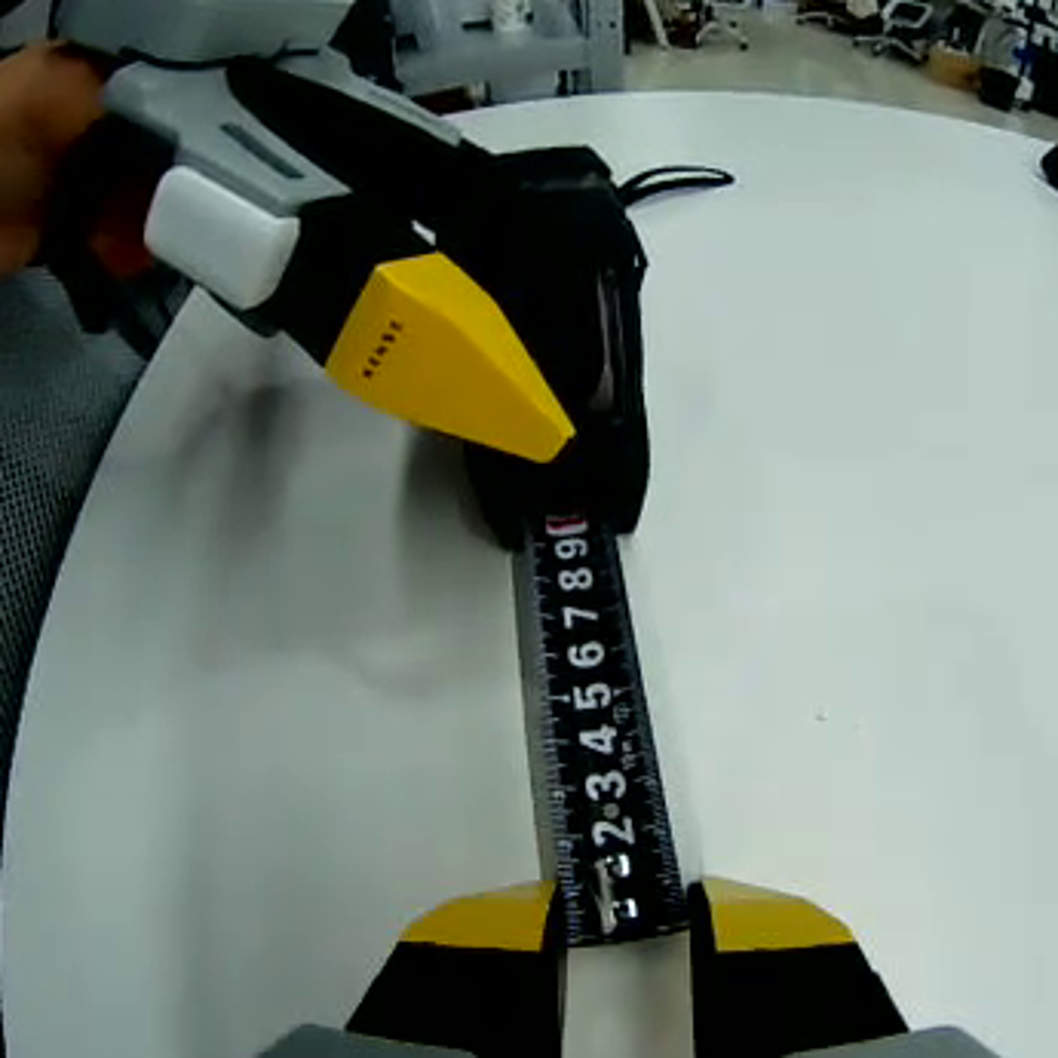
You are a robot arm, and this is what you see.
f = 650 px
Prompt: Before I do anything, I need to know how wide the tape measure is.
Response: About 2.3cm, judging by the image.

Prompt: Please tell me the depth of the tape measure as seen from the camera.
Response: Maybe 12.4cm.

